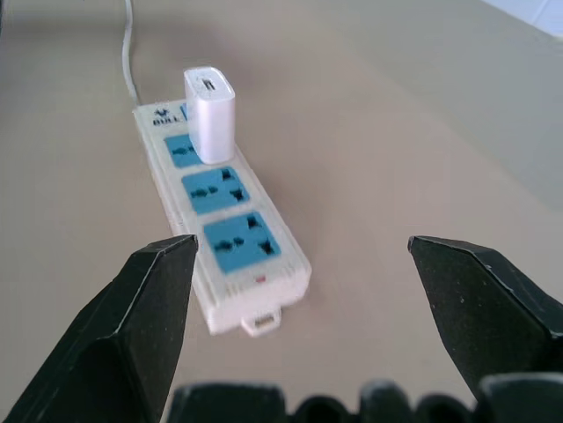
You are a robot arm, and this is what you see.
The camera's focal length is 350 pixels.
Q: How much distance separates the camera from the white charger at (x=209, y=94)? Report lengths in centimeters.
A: Looks like 19.4 cm.
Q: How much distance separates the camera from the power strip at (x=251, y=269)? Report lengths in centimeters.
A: About 17.7 cm from the camera.
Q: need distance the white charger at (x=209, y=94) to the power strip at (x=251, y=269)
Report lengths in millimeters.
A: Around 99 mm.
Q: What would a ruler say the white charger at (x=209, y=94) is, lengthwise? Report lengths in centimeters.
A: 5.7 cm or so.
